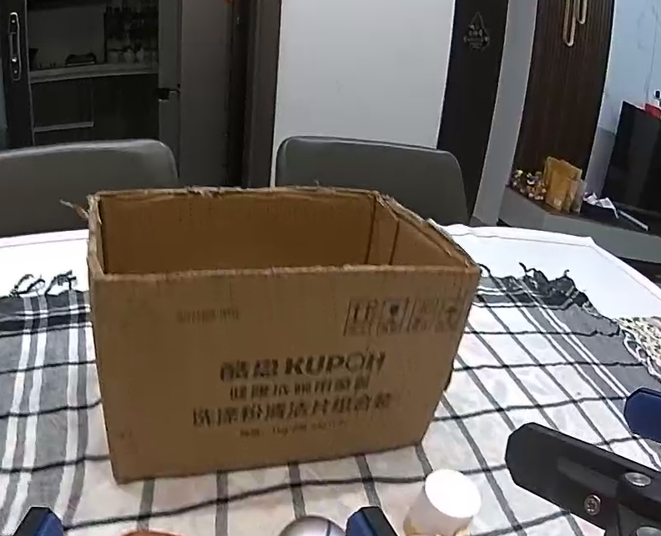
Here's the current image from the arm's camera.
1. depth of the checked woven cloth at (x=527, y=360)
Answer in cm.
The checked woven cloth at (x=527, y=360) sits about 52.8 cm away.
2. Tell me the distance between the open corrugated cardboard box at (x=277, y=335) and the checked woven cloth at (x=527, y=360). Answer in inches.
Roughly 14.0 in in a straight line.
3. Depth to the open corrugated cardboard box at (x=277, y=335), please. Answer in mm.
The open corrugated cardboard box at (x=277, y=335) sits about 276 mm away.
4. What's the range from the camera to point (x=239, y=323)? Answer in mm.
264 mm or so.
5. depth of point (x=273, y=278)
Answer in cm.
About 25.9 cm from the camera.
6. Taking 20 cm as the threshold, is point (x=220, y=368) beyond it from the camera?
Yes
